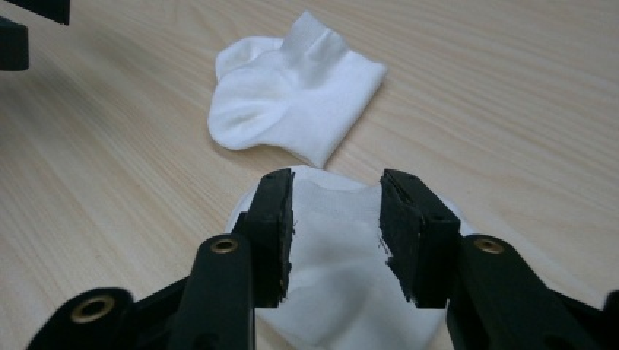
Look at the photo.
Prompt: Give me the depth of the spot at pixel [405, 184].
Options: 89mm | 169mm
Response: 89mm

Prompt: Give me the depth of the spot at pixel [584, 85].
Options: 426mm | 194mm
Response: 194mm

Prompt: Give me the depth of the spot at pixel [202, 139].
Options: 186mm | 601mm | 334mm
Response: 186mm

